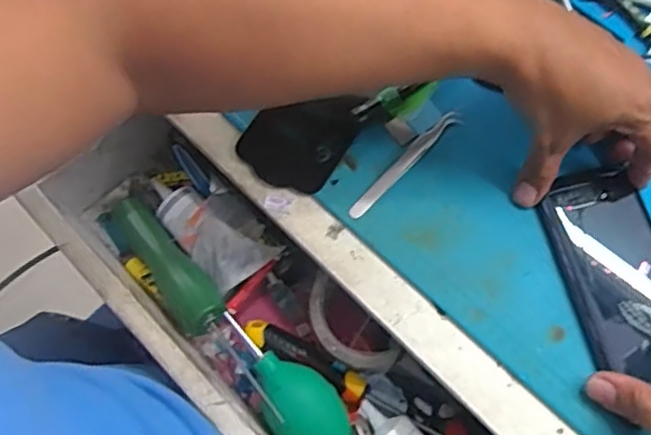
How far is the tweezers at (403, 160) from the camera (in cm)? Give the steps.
Edge pixels: (349, 217), (453, 114)
True size parallel to the image plane ≈ 10.8 cm
Apparent size = √((453 − 349)² + (217 − 114)²) = 146 px
Focal length ≈ 610 px
Distance from the camera = focal length × true size / apparent size = 610 × 10.8 / 146 = 45.1 cm
